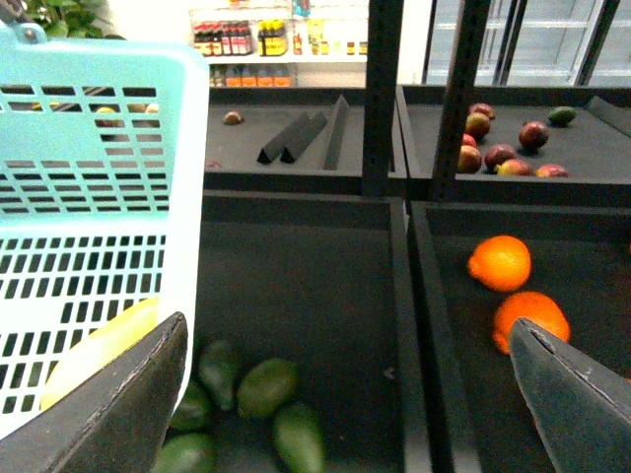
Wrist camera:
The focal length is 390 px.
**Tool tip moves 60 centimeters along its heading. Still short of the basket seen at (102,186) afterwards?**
no

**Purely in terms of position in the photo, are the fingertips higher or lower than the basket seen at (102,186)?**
lower

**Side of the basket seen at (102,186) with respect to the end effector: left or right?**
left

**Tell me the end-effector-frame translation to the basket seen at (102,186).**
22.4 centimeters to the left, 7.9 centimeters down, 29.1 centimeters forward

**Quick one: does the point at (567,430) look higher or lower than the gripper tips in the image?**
lower

